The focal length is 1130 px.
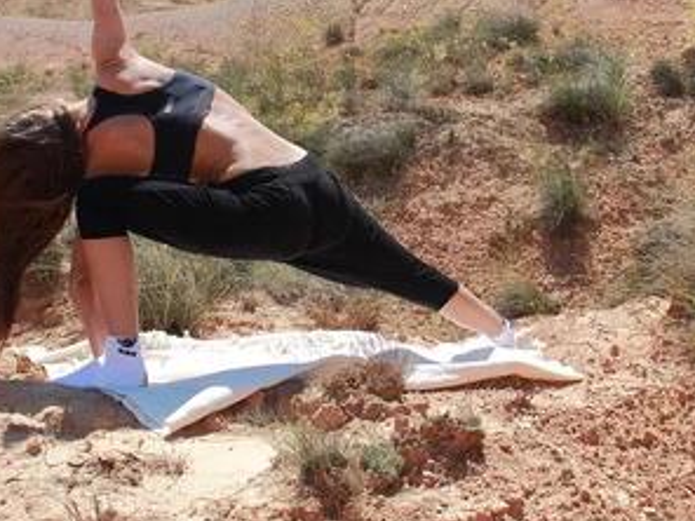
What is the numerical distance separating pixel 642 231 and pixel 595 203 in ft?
2.20

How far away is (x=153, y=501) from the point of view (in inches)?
123

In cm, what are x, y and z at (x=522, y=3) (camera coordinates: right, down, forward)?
(210, -309, 1341)

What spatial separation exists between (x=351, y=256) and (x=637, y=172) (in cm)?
541

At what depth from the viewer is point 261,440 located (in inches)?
140

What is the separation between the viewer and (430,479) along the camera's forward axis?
327 cm

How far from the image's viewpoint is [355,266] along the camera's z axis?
164 inches

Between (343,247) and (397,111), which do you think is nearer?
(343,247)

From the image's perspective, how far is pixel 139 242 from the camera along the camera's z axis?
19.2ft

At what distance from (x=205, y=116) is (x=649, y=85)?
7089 mm

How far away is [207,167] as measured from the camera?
382cm

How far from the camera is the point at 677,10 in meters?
12.3

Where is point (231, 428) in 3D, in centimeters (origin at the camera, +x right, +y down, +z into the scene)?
(-38, 54, 368)

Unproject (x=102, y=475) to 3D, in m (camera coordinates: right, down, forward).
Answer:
(-0.71, 0.62, 3.27)

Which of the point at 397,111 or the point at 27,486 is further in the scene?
the point at 397,111

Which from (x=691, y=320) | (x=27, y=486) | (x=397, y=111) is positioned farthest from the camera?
(x=397, y=111)

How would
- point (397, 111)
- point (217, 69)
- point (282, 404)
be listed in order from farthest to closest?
point (217, 69), point (397, 111), point (282, 404)

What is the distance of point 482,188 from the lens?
8.93 metres

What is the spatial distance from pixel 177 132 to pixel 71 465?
3.78 ft

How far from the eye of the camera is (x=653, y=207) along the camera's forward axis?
27.4 feet

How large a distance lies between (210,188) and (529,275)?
15.8ft

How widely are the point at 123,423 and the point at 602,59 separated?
24.3ft
